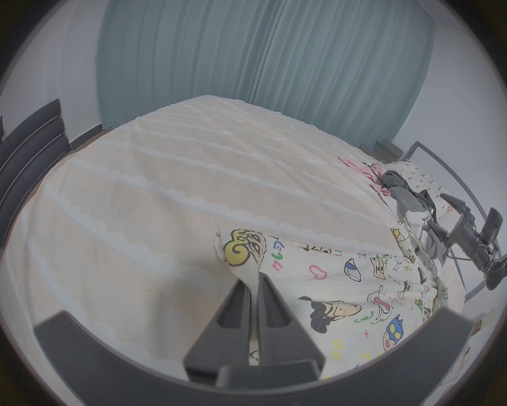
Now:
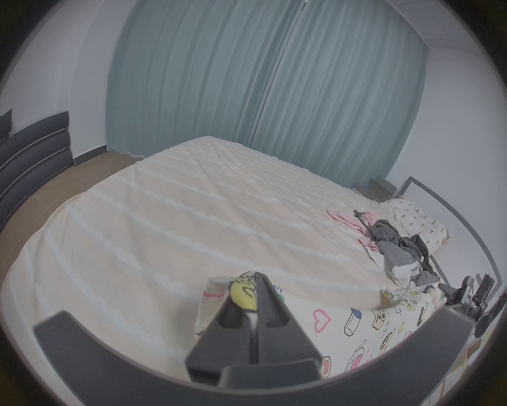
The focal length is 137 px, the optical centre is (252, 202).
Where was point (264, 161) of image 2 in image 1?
[269, 114]
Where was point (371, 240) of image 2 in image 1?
[382, 187]
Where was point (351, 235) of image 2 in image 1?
[363, 180]
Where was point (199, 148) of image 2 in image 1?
[201, 103]
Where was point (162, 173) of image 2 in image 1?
[167, 120]
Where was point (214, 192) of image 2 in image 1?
[223, 130]
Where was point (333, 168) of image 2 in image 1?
[339, 127]
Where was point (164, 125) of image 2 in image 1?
[160, 92]
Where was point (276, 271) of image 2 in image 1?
[298, 191]
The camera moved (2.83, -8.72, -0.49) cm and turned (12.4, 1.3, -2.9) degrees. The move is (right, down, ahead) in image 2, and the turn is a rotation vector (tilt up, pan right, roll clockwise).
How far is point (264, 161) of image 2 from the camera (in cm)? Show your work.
In image 1: (269, 114)
Lens distortion: too large to triangulate
Estimated depth ≈ 78.2 cm
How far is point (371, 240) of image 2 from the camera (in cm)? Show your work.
In image 1: (382, 187)
Lens distortion: too large to triangulate
Estimated depth ≈ 40.5 cm
